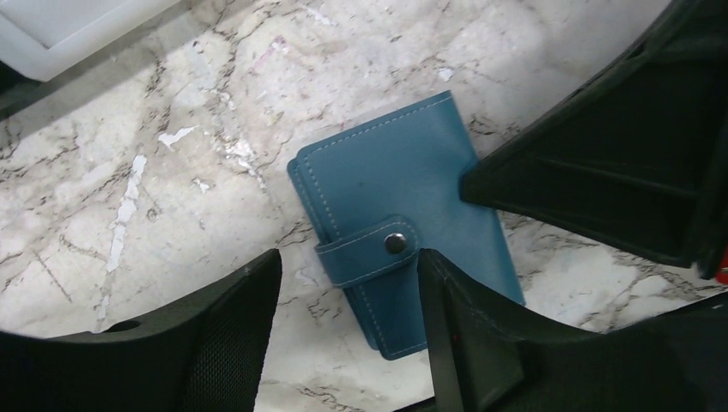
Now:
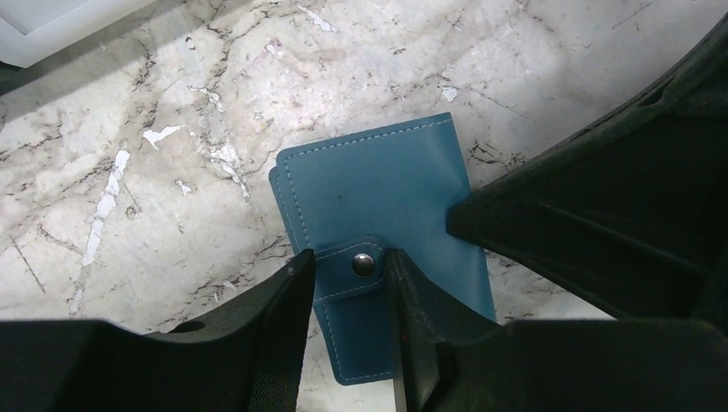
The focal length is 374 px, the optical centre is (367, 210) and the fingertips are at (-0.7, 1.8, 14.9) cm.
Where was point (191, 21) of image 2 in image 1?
[197, 27]
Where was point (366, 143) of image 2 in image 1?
[378, 130]
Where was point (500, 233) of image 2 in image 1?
[511, 194]
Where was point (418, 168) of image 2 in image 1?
[428, 146]
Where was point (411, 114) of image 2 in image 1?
[412, 96]
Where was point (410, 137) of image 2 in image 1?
[417, 118]
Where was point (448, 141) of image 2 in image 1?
[451, 117]
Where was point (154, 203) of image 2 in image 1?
[174, 203]
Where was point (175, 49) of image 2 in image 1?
[184, 54]
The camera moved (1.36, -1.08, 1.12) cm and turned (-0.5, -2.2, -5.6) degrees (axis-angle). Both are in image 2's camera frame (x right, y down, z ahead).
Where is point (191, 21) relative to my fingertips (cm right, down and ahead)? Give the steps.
In image 1: (197, 27)
Lens distortion: small
Corrected for the turn = (197, 27) rotated by (0.5, 2.2, 5.6) degrees = (232, 11)
Parallax in x = 232 - 191 = 41 px
Pixels from centre = 232 - 367 = -135 px
Depth = (focal length * move right - pixels from centre * move ahead) / parallax = (374 * 1.36 - (-135) * 1.12) / 41 = (508.64 - (-151.2)) / 41 = 659.84 / 41 = 16.1 cm
Right of the camera = (x - centre x) * depth / focal length = (191 - 367) * 16.1 / 374 = -7.6 cm
Down from the camera = (y - centre y) * depth / focal length = (21 - 210) * 16.1 / 374 = -8.1 cm
Offset = (right, down, depth) - fingertips = (-7.6, -8.1, 16.1) - (-0.7, 1.8, 14.9) = (-6.9, -9.9, 1.2) cm
Between the fingers? no
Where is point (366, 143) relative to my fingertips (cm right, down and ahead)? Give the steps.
In image 1: (378, 130)
Lens distortion: small
Corrected for the turn = (378, 130) rotated by (0.5, 2.2, 5.6) degrees = (400, 129)
Parallax in x = 400 - 366 = 34 px
Pixels from centre = 400 - 367 = 33 px
Depth = (focal length * move right - pixels from centre * move ahead) / parallax = (374 * 1.36 - 33 * 1.12) / 34 = (508.64 - 36.96) / 34 = 471.68 / 34 = 13.9 cm
Right of the camera = (x - centre x) * depth / focal length = (366 - 367) * 13.9 / 374 = 0.0 cm
Down from the camera = (y - centre y) * depth / focal length = (143 - 210) * 13.9 / 374 = -2.5 cm
Offset = (right, down, depth) - fingertips = (0.0, -2.5, 13.9) - (-0.7, 1.8, 14.9) = (0.7, -4.3, -1.0) cm
Between the fingers? no
